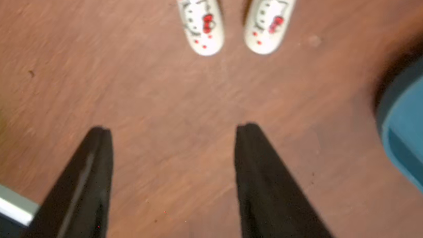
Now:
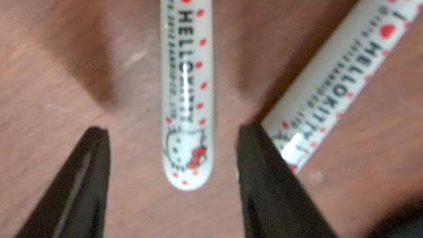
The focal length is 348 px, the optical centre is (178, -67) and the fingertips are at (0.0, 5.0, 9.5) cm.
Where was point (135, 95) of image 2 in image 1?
out of view
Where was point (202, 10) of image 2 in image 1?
out of view
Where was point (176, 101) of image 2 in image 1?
out of view
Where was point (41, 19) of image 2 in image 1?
out of view
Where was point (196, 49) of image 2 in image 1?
out of view
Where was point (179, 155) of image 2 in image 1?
[194, 24]
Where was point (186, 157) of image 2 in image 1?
[199, 23]
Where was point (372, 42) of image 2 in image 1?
out of view
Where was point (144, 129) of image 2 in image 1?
[170, 20]
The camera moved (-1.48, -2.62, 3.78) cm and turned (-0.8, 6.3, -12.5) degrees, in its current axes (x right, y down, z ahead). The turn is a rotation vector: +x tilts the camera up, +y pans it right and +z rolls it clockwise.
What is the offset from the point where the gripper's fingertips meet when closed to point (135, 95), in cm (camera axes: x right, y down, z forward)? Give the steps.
Same point in image 1: out of view, so can't triangulate
Depth ≈ 9.7 cm
Right of the camera ≈ -1.2 cm
Down from the camera ≈ 4.2 cm
Offset = (right, down, depth) - fingertips = (-1.2, 4.2, 9.7) - (0.0, 5.0, 9.5) = (-1.2, -0.8, 0.2) cm
Between the fingers? maybe
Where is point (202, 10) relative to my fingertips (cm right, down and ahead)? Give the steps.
Same point in image 1: out of view, so can't triangulate
Depth ≈ 7.7 cm
Right of the camera = (x - centre x) × depth / focal length = (202 - 178) × 7.7 / 348 = 0.5 cm
Down from the camera = (y - centre y) × depth / focal length = (10 - (-67)) × 7.7 / 348 = 1.7 cm
Offset = (right, down, depth) - fingertips = (0.5, 1.7, 7.7) - (0.0, 5.0, 9.5) = (0.5, -3.3, -1.8) cm
Between the fingers? no
